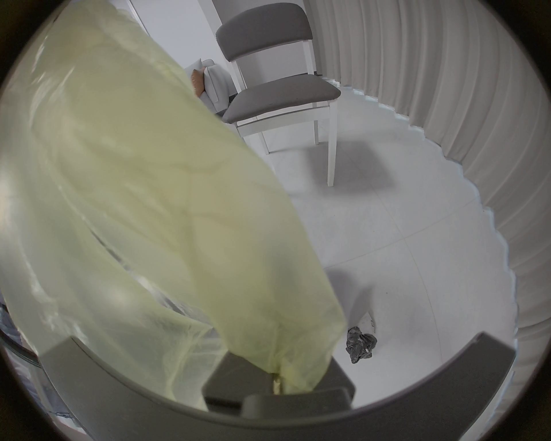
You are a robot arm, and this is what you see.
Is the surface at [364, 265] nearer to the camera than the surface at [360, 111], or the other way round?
the surface at [364, 265]
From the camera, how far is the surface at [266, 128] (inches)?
17.8 in
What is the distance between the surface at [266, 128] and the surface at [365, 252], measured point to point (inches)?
23.0 in
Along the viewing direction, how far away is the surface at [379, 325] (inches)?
15.4 in
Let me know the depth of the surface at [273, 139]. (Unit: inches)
40.6 in
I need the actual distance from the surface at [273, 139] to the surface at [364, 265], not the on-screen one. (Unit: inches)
39.6 in
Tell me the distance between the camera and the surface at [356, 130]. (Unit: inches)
34.7 in
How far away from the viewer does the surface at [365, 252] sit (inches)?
20.7 in
